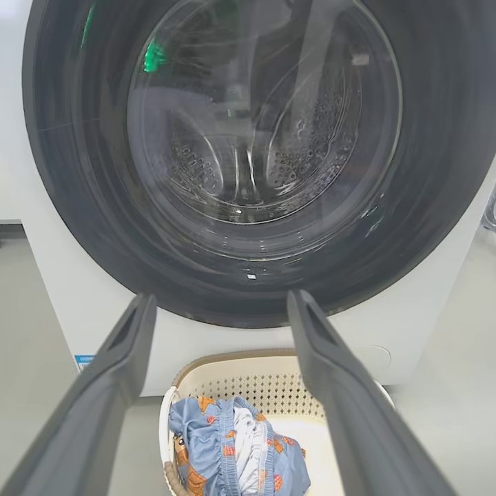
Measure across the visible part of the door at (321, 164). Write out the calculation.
Real size ≈ 46.7 cm
Endpoints: (36, 164), (489, 164)
Size in the image = 489 - 36 = 453 px
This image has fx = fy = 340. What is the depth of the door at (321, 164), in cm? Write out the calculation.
Distance = focal length × real size / size in the image = 340 × 46.7 / 453 = 35.1 cm
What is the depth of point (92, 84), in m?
0.323
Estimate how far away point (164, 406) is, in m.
0.425
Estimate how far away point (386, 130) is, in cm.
36.4
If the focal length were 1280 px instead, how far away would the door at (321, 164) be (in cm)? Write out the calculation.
Distance = focal length × real size / size in the image = 1280 × 46.7 / 453 = 132.0 cm
